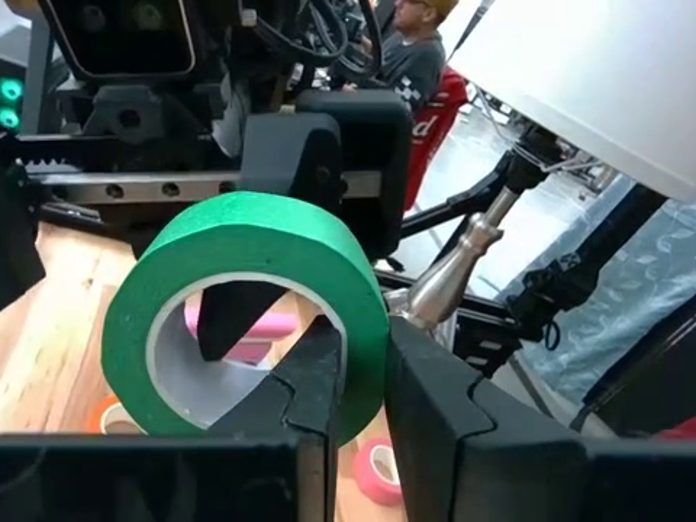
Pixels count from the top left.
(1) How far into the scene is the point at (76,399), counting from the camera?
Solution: Close to 407 millimetres.
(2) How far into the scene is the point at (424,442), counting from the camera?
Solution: Close to 76 millimetres.
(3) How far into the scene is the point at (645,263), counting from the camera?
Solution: Close to 2312 millimetres.
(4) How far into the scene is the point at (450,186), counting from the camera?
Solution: Close to 3294 millimetres.
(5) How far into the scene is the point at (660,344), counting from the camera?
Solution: Close to 2127 millimetres.
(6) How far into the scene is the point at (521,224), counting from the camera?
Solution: Close to 3493 millimetres.
